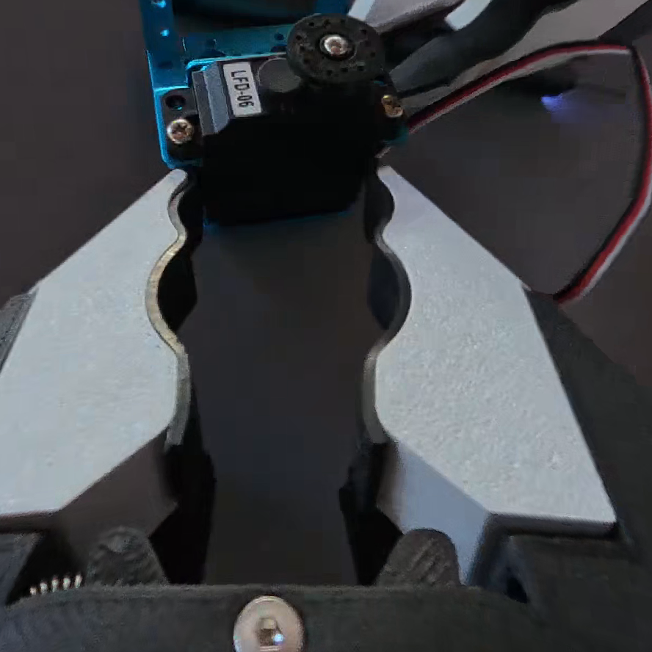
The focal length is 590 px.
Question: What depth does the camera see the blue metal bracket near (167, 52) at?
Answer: 14.2cm

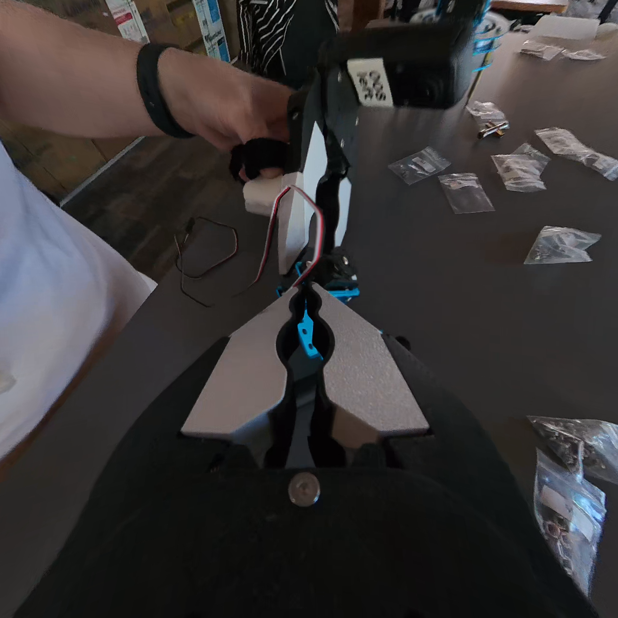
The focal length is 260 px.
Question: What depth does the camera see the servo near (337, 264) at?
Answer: 15.6cm

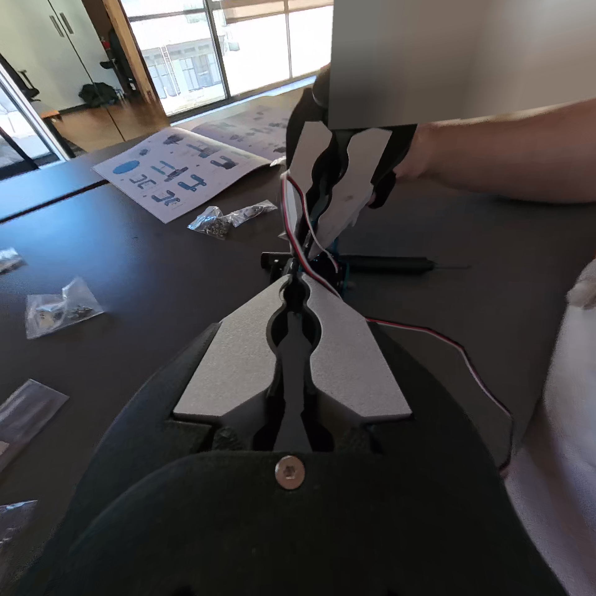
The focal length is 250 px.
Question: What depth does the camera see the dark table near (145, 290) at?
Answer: 24.7cm

